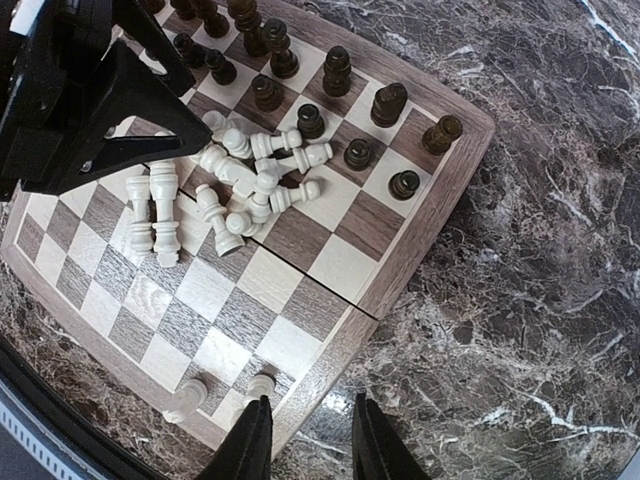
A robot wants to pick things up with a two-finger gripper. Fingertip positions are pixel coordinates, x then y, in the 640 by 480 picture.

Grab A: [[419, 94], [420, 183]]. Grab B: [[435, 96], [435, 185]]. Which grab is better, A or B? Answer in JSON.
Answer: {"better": "B", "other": "blocked"}

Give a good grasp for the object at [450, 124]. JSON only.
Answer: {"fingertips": [[432, 107], [439, 173]]}

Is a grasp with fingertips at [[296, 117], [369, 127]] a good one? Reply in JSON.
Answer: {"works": false, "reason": "misses"}

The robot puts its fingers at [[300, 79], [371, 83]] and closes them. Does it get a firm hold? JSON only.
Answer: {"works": true}

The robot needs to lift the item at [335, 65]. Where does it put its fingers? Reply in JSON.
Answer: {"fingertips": [[313, 68], [361, 92]]}

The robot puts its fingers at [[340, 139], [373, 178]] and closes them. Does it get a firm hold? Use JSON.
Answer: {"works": true}

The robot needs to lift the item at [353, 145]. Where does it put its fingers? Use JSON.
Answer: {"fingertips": [[343, 184], [372, 134]]}

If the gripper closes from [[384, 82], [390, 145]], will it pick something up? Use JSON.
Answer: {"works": true}

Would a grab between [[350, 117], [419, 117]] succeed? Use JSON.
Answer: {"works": true}

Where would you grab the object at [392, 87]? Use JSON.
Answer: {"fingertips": [[355, 112], [413, 113]]}

